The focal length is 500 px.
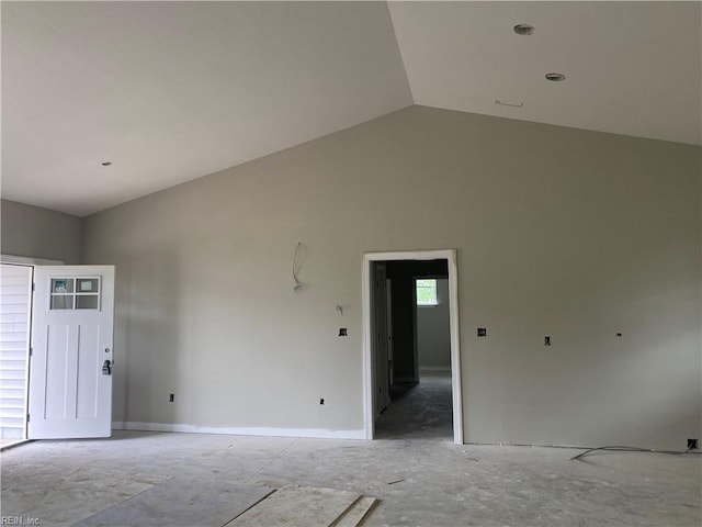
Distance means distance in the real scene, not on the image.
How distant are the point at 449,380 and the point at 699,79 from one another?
7197mm

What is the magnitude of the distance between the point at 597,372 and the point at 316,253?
3.26m

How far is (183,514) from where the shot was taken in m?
3.45

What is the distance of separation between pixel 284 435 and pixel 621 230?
14.0 ft

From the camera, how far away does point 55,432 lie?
5.64 metres

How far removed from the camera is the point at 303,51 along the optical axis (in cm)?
396

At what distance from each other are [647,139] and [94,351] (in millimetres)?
6486

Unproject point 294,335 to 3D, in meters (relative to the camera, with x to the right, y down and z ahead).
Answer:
(-0.66, 0.84, 5.78)

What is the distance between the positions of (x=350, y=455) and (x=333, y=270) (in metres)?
2.00

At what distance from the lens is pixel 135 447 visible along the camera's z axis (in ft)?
17.3

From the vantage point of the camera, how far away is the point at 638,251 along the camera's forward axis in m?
5.09

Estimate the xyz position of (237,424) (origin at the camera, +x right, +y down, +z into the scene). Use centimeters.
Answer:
(-133, 188, 582)

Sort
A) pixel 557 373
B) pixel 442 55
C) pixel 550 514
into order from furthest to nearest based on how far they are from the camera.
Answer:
pixel 557 373 → pixel 442 55 → pixel 550 514

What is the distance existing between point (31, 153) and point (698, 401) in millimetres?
6697

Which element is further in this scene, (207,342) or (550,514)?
(207,342)

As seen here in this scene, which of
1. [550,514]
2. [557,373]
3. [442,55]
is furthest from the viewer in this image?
[557,373]

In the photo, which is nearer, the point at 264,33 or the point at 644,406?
the point at 264,33

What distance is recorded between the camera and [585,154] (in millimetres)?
5250

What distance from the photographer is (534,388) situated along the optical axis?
204 inches

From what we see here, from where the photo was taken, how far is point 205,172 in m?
6.09

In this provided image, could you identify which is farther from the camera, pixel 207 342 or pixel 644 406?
pixel 207 342

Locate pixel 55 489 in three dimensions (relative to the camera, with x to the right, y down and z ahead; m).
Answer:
(-2.39, 1.82, 4.01)

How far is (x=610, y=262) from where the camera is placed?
515 cm
